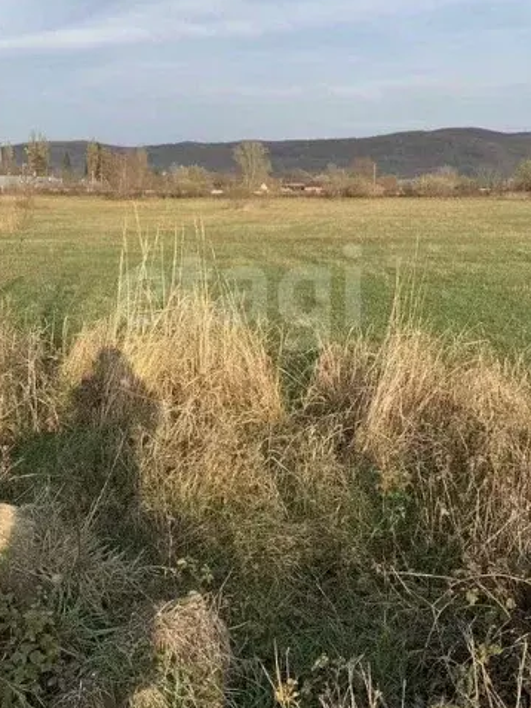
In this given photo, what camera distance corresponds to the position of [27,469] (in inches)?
205

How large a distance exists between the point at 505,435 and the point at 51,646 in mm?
2840

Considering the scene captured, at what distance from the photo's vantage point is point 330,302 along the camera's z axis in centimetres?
1251

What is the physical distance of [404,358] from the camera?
5.67 meters

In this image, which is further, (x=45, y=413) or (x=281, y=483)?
(x=45, y=413)

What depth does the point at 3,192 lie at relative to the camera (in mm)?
9846

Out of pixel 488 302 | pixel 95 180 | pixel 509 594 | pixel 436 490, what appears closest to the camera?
pixel 509 594

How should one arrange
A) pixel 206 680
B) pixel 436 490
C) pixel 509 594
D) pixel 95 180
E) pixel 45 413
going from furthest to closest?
pixel 95 180 → pixel 45 413 → pixel 436 490 → pixel 509 594 → pixel 206 680

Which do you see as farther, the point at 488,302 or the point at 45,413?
the point at 488,302

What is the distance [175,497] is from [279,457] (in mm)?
787

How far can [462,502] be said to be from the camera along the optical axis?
453 cm

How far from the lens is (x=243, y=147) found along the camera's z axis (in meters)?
76.6

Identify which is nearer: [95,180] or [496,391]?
[496,391]

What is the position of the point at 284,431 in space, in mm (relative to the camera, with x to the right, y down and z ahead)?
(122, 510, 5559)

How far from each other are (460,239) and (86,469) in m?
21.8

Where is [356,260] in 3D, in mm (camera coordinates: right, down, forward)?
(2151, -2214, 19432)

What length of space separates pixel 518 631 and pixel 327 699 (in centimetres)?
84

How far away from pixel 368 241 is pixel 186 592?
2238cm

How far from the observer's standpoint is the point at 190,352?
6129 mm

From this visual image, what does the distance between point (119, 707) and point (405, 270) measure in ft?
47.3

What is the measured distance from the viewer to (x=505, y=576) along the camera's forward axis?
12.4ft

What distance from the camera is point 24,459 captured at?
5314 mm

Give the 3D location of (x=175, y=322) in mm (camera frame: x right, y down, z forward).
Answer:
(-706, -247, 6465)
